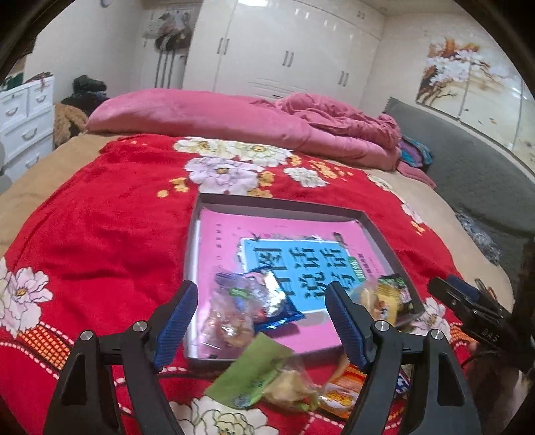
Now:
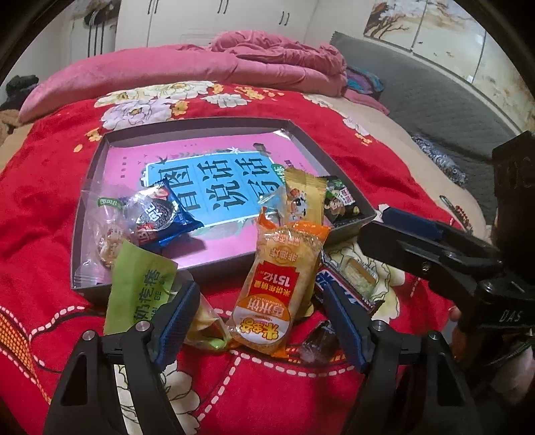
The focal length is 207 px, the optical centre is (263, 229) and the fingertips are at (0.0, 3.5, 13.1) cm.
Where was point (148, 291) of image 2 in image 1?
[267, 370]
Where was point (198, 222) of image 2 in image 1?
[300, 313]
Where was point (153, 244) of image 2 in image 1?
[260, 325]
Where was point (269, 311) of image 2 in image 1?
[351, 386]
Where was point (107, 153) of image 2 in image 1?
[199, 213]
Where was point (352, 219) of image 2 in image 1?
[406, 314]
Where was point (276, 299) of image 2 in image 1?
[358, 379]
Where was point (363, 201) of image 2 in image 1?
[417, 299]
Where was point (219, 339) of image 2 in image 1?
[305, 403]
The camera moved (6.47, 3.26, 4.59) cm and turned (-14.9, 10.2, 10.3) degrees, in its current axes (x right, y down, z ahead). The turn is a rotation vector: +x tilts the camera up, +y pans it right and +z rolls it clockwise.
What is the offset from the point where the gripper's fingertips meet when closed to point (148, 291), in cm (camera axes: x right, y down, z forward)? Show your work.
Same point in image 1: (267, 370)
Lens distortion: too large to triangulate
Depth: about 11.2 cm
Right of the camera: about -7.3 cm
Down from the camera: about 3.9 cm
From the fingertips = (right, down, depth) - fingertips = (-7.3, 3.9, 11.2) - (0.0, 3.5, 13.1) = (-7.3, 0.4, -1.9) cm
Would the fingertips close on that exact spot? no
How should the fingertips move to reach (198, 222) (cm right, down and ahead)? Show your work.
Same point in image 1: (300, 313)
Lens distortion: too large to triangulate
Depth: about 16.6 cm
Right of the camera: about -5.4 cm
Down from the camera: about -0.6 cm
From the fingertips = (right, down, depth) - fingertips = (-5.4, -0.6, 16.6) - (0.0, 3.5, 13.1) = (-5.4, -4.1, 3.5) cm
Would the fingertips close on that exact spot? no
